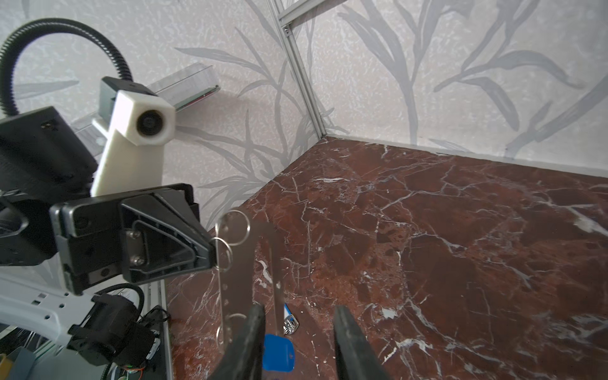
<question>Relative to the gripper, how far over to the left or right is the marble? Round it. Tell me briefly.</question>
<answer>Best guess: 26 cm right.</answer>
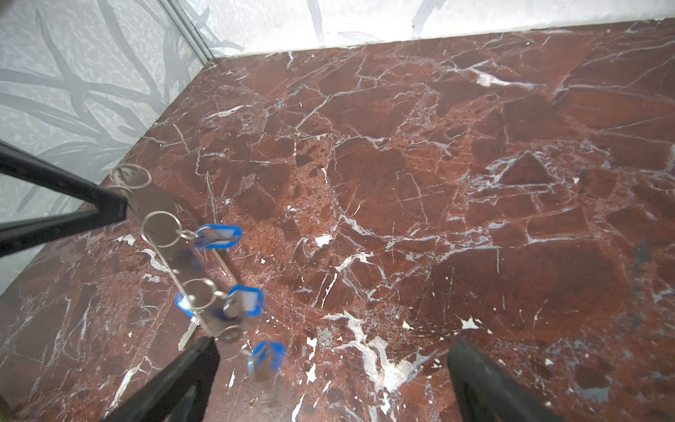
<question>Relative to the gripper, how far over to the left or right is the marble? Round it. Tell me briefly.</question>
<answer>Best guess: 13 cm right.</answer>
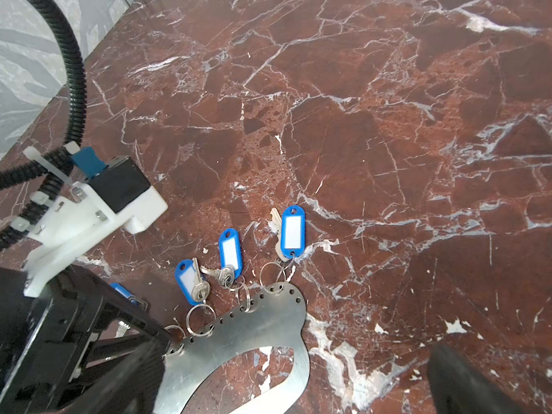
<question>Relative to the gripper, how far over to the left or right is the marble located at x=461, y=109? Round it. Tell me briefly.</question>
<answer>Best guess: 16 cm right.</answer>
